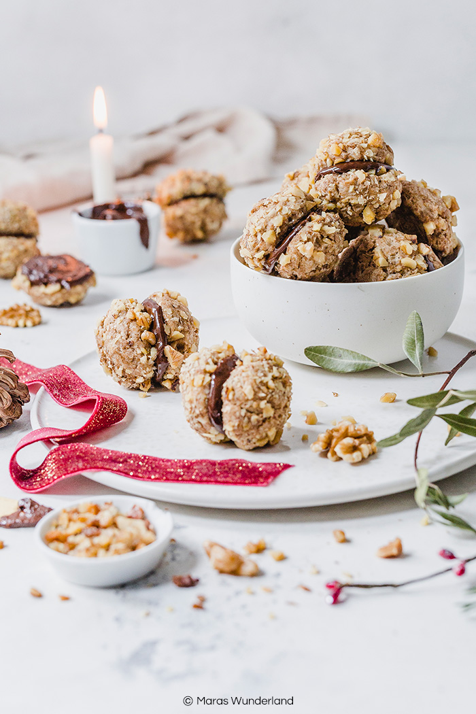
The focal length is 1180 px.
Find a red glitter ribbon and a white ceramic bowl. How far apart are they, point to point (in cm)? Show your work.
Red glitter ribbon: pixel (109, 458), depth ≈ 47.9 cm
White ceramic bowl: pixel (344, 309), depth ≈ 53.2 cm
Offset across the image ≈ 11.8 cm
Depth offset = 53.2 - 47.9 = 5.3 cm
Straight-line distance = sqrt(offset across the image^2 + depth offset^2) = sqrt(11.8^2 + 5.3^2) = 12.9 cm
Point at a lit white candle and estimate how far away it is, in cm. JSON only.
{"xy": [102, 153], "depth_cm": 86.9}
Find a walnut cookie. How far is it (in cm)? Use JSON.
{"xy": [235, 396], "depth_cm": 47.3}
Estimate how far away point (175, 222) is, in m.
0.868
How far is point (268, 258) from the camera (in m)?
0.534
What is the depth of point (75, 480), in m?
0.488
